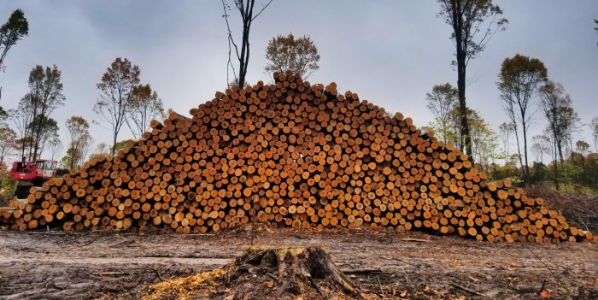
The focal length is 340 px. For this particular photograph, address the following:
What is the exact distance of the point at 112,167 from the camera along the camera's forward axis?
24.4 ft

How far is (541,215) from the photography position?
730 cm

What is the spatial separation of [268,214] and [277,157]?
1.27 m

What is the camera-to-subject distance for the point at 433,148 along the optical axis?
7691 millimetres

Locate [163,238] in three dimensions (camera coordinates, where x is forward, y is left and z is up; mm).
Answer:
(6836, 2690, -1748)

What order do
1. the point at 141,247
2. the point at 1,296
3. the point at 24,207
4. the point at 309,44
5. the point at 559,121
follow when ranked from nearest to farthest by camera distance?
the point at 1,296
the point at 141,247
the point at 24,207
the point at 309,44
the point at 559,121

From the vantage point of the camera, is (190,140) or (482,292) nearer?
(482,292)

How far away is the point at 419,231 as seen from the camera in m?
7.66

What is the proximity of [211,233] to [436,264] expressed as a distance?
14.5 feet

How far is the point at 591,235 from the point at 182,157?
9.10 metres

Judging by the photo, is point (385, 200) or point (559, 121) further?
point (559, 121)

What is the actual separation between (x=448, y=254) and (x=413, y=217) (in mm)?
1596

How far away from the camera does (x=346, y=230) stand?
24.1ft

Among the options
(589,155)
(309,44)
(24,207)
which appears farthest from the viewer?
(589,155)

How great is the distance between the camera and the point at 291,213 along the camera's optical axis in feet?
24.7

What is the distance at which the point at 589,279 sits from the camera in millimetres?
4664

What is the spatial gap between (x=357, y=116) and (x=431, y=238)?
3.08m

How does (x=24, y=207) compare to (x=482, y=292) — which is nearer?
(x=482, y=292)

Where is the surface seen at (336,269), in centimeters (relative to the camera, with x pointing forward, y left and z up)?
(366, -40, -127)

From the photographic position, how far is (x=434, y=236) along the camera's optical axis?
7.32 m

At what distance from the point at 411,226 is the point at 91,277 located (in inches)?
238

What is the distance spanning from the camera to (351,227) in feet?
24.5

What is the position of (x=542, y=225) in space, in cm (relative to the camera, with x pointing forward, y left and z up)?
(726, -513, -159)
